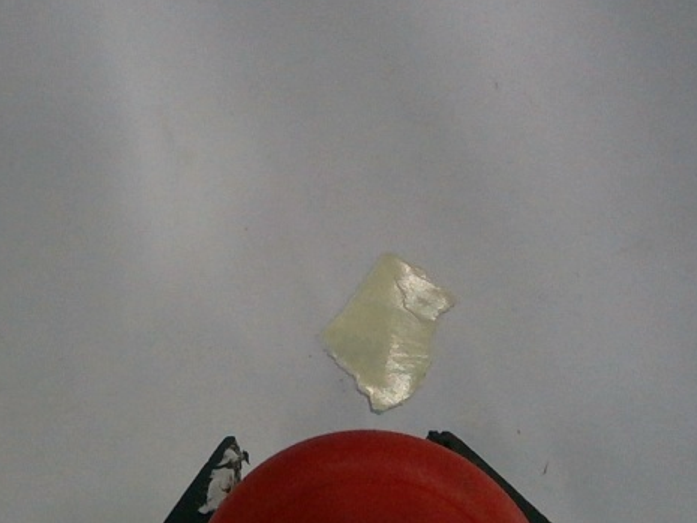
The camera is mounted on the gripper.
Please work out how wide the tape scrap seen at (x=388, y=330) is.
Approx. 2.4 cm.

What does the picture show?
A thin, shiny, pale yellowish scrap lies on a plain grey-white surface, with a rounded red part and dark gripper edges at the bottom of the view.

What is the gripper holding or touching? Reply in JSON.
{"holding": null, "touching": null}

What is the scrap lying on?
A plain grey-white surface

